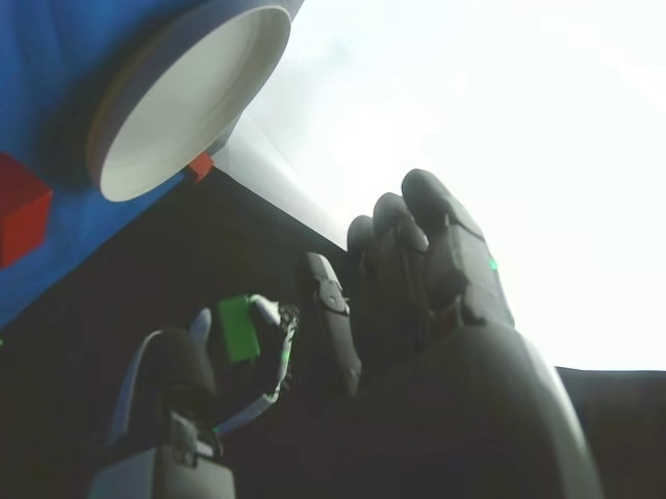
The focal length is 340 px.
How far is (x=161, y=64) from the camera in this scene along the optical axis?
18.3cm
